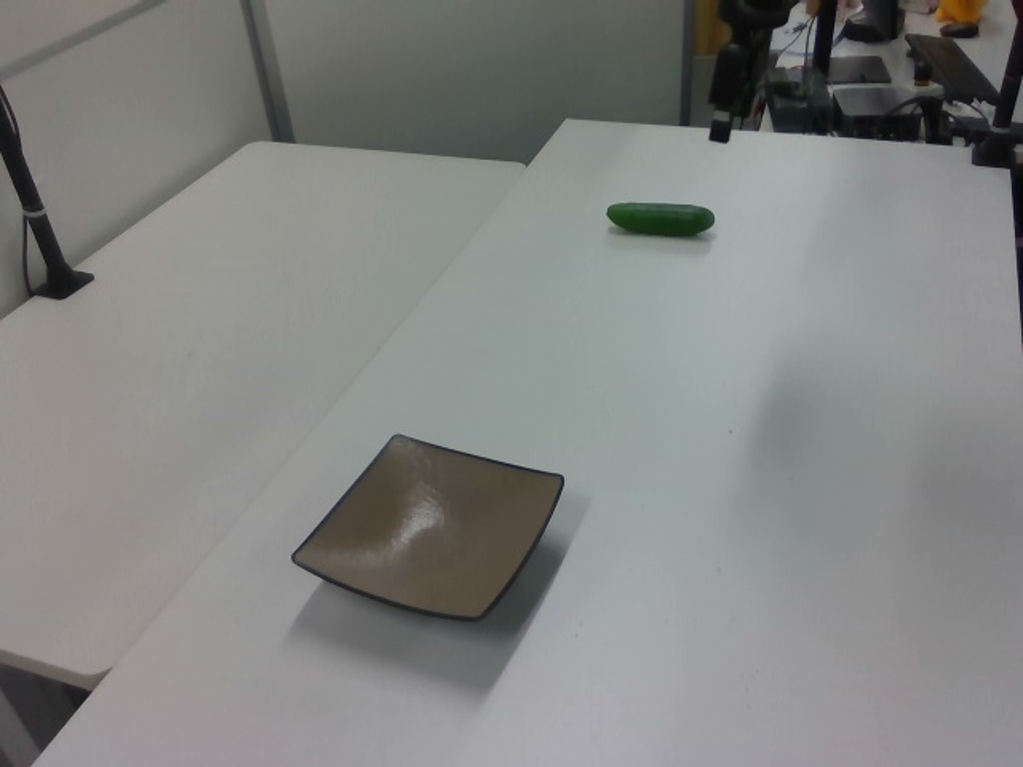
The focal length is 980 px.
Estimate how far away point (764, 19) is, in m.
0.982
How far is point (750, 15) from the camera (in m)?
0.980
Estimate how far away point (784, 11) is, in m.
0.986
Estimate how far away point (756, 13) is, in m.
0.978
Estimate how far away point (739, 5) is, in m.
0.981
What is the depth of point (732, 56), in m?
0.978
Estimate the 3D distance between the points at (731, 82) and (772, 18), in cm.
7.5
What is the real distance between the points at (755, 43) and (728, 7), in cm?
5.3
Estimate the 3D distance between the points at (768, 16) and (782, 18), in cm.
2.0
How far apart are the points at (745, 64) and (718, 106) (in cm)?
5.3
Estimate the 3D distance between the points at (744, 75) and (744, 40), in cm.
4.3
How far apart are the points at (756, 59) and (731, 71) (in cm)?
4.1
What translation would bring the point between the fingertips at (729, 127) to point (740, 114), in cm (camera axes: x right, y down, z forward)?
2.0, -2.3, 3.1
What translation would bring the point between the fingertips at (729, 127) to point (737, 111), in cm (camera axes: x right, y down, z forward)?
1.6, -2.6, 3.1
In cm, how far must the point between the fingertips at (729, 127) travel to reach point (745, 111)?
4.4
